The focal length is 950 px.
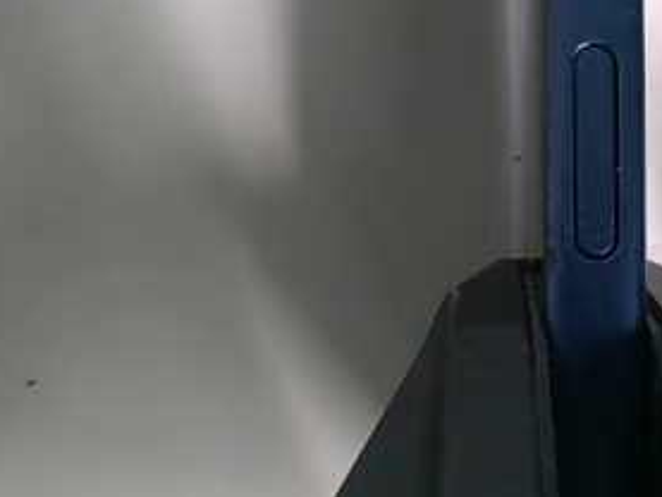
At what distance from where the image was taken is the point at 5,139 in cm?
8.9

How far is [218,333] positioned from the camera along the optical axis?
0.101 m

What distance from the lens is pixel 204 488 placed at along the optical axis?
9.9 centimetres

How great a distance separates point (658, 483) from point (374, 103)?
0.197 ft

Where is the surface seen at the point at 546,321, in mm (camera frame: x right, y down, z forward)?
(18, 6, 76)

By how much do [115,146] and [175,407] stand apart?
0.026m

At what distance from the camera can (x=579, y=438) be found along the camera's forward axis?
7.4 cm

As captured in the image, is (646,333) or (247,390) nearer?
(646,333)

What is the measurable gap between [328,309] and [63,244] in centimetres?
3.0

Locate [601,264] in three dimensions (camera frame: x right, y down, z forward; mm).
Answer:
(22, 1, 75)

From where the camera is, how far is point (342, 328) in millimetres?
110

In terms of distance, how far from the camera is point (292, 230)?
10.6 centimetres

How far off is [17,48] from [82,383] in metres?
0.031

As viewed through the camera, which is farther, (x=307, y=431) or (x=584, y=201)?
(x=307, y=431)

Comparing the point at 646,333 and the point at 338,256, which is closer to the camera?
the point at 646,333

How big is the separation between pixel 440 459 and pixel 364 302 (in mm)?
47

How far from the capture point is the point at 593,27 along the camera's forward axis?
3.10 inches

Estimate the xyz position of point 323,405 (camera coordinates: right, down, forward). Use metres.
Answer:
(-0.001, 0.017, 0.108)

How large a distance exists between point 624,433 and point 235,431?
0.143 feet

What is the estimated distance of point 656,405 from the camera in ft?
0.236

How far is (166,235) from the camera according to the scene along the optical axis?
3.85 inches
